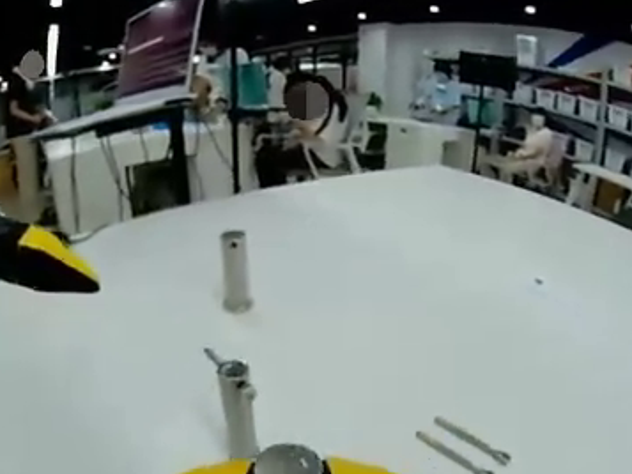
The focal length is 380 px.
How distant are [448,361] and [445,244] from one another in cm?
23.8

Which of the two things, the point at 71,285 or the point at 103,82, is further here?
the point at 103,82

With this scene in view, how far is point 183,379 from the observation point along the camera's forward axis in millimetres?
215

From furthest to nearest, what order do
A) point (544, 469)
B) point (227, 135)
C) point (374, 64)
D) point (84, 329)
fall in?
point (374, 64) → point (227, 135) → point (84, 329) → point (544, 469)

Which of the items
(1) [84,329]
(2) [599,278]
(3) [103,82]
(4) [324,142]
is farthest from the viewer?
(3) [103,82]

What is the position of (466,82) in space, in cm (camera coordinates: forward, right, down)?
(341.6, 154.5, -162.2)

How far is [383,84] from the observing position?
5.516m

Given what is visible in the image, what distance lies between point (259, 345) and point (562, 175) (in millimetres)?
4859

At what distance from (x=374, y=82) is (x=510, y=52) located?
7.225 ft

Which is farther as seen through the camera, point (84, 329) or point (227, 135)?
point (227, 135)

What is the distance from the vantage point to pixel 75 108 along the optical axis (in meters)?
4.315

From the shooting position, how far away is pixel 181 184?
2.819 feet

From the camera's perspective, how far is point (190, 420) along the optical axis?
7.24 inches

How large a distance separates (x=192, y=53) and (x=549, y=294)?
654 mm

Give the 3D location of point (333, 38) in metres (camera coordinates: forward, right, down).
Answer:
(5.613, 0.358, -3.315)

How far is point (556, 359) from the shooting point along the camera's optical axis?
244mm

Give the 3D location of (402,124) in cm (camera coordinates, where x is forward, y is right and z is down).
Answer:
(337.9, 82.0, -107.0)

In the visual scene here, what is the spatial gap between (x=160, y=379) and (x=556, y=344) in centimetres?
31.3

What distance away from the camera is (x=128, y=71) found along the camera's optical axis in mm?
749

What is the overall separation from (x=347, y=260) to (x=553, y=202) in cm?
69.3

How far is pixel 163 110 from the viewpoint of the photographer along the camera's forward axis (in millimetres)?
588

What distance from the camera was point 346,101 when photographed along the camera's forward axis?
219.6cm

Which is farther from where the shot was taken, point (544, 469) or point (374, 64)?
point (374, 64)
